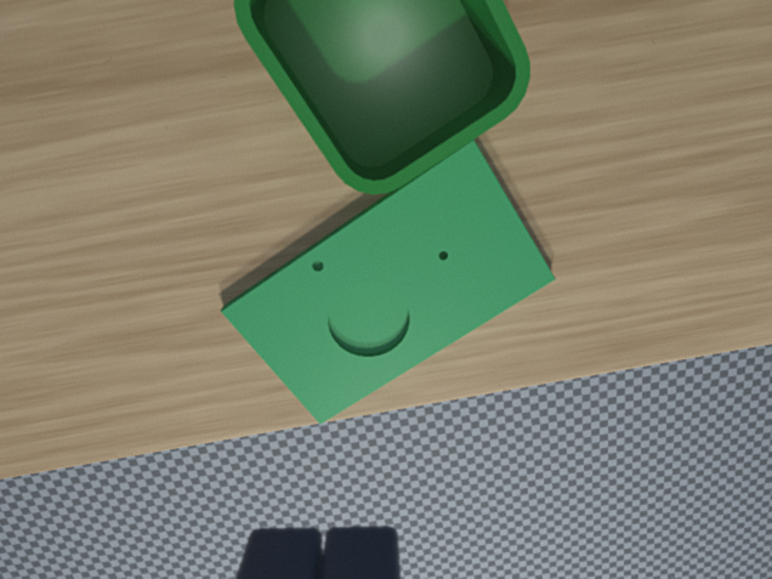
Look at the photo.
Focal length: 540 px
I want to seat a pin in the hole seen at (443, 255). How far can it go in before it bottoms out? roughly 0.5 centimetres
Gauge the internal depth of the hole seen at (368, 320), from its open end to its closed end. roughly 0.4 centimetres
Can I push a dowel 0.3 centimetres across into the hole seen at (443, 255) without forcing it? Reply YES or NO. YES
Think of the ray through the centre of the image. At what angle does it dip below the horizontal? roughly 68°
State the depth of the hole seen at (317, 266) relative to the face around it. roughly 0.3 centimetres
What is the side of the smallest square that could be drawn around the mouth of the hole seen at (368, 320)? roughly 4.6 centimetres
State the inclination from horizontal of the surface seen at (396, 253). roughly 0°
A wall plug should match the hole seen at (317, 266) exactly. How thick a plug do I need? roughly 0.6 centimetres
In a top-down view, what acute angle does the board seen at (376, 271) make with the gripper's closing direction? roughly 34°
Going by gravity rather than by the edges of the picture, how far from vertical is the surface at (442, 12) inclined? roughly 90°
